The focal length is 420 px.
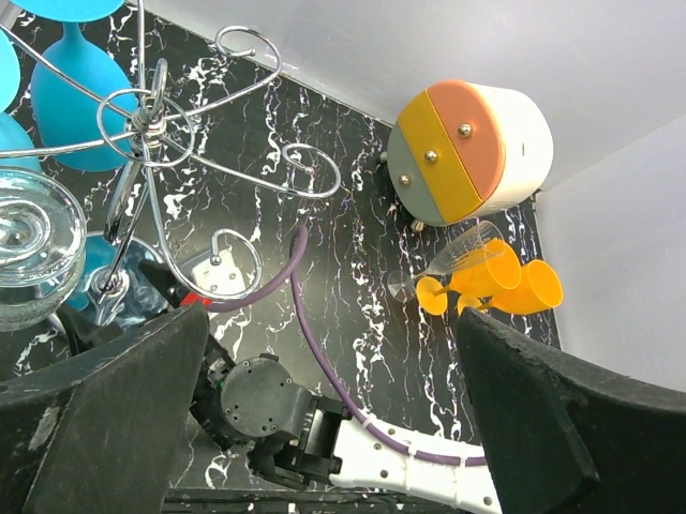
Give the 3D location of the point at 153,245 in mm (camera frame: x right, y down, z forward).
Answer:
(-239, -19, 554)

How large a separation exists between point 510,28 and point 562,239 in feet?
1.766

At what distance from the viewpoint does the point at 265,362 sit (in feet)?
1.041

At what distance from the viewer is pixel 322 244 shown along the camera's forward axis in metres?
0.696

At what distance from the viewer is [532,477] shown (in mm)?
92

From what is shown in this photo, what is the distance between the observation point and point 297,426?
310 mm

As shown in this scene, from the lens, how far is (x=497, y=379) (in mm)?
111

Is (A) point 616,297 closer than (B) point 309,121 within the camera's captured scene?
No

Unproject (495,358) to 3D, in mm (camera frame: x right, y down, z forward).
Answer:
(43, 26, 112)

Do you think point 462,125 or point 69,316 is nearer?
point 69,316

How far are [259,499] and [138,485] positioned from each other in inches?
18.70

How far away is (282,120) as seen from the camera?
29.83 inches

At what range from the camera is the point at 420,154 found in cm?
74.0

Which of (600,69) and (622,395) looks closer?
(622,395)

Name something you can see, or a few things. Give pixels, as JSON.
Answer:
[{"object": "clear glass", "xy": [30, 244]}]

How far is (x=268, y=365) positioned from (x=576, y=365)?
0.836ft

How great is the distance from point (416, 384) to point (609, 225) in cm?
63.2

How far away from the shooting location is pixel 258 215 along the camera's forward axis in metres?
0.655
